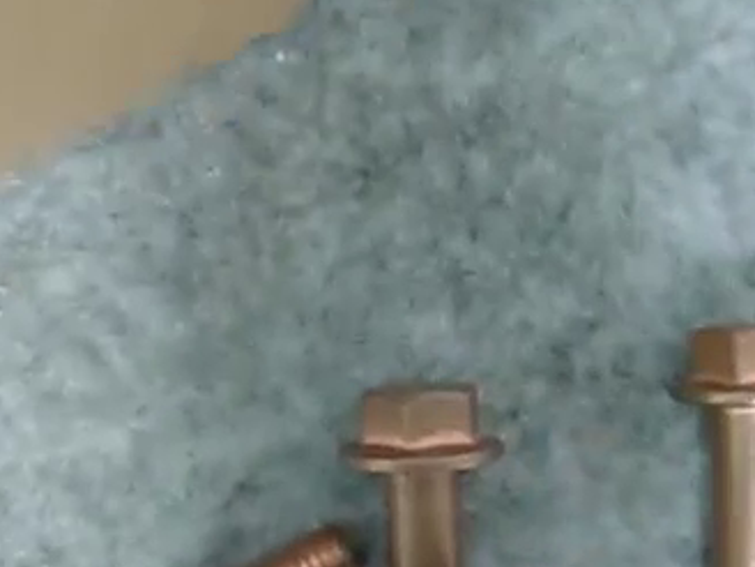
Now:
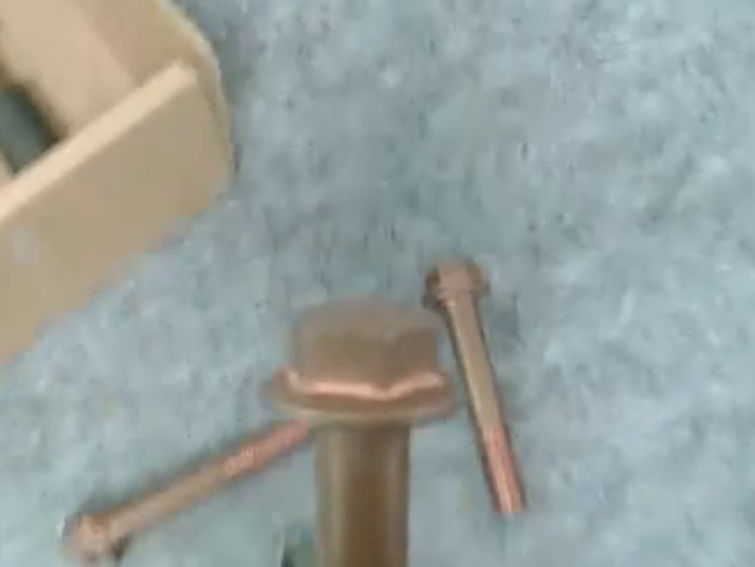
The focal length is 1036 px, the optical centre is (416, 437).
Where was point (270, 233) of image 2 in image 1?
[356, 152]
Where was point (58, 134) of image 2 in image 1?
out of view
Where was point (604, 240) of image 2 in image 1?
out of view
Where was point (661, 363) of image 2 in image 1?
out of view
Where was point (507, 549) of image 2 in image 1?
out of view
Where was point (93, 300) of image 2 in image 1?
out of view
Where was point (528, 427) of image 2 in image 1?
out of view
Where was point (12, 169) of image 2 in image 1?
out of view
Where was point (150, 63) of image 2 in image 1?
out of view
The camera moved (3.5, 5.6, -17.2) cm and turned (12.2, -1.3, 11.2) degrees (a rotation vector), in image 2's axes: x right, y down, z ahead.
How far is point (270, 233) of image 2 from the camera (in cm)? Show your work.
In image 1: (356, 152)
Lens distortion: small
With the camera's turn undone = (356, 152) rotated by (-12.2, 1.3, -11.2) degrees = (350, 392)
Disparity in y = 392 - 233 = 159 px
Pixels from centre = 392 - 437 = -45 px
Depth = (focal length * move down - pixels from centre * move ahead) / disparity = (1036 * 5.6 - (-45) * (-17.2)) / 159 = (5801.6 - 774) / 159 = 5027.6 / 159 = 31.6 cm
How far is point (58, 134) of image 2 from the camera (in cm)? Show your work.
In image 1: out of view, so can't triangulate
Depth ≈ 31.6 cm
